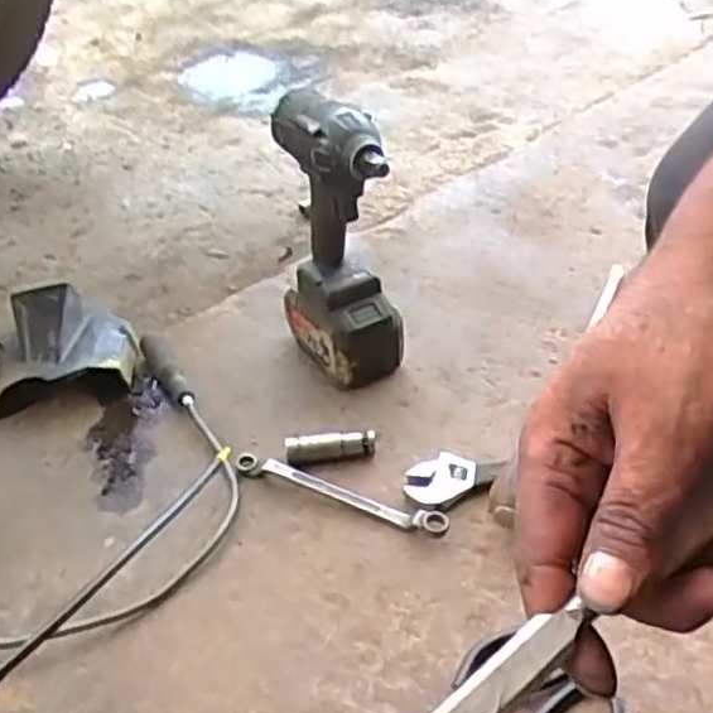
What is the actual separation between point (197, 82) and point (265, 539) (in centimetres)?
106.9

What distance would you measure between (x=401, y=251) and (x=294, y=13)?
943 mm

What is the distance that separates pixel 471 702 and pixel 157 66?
1.485 m

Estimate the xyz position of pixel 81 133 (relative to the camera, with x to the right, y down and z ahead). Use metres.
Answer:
(-0.446, -0.362, 1.328)

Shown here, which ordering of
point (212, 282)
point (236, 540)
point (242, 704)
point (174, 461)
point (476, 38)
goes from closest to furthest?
1. point (242, 704)
2. point (236, 540)
3. point (174, 461)
4. point (212, 282)
5. point (476, 38)

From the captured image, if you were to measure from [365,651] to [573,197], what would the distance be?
2.237ft

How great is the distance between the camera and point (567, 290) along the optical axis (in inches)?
34.73

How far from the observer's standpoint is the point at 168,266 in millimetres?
1015

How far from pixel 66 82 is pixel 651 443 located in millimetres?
1475

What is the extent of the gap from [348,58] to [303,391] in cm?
92.0

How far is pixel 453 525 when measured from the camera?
65.6 cm

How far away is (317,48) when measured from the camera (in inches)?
61.63

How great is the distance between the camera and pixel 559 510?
282 millimetres

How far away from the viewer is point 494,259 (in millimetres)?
935

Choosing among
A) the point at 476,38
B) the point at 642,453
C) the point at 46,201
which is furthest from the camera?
the point at 476,38

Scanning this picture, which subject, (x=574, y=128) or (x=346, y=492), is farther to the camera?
(x=574, y=128)

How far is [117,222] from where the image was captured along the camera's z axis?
1107 mm

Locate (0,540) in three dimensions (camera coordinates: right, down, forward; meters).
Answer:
(-0.292, 0.151, 0.678)

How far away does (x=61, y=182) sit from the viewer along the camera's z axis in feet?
3.915

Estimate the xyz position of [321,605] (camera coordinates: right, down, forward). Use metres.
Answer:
(-0.026, 0.183, 0.607)

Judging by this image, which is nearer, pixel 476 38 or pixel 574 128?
pixel 574 128

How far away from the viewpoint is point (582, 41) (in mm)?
1565

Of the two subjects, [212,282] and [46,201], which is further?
[46,201]
